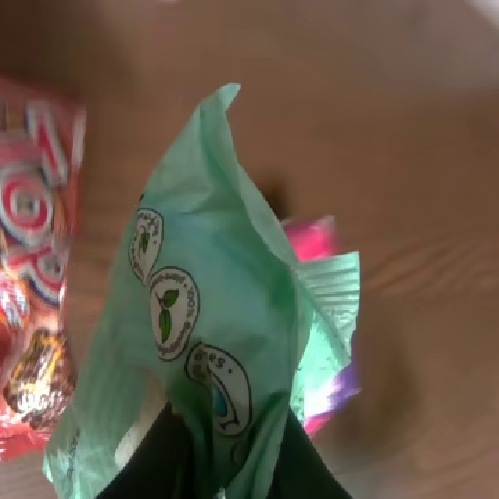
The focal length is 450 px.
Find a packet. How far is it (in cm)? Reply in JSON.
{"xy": [32, 122], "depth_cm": 23.7}
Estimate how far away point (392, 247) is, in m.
0.484
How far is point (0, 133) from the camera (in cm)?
22.8
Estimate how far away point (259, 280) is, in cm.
7.9
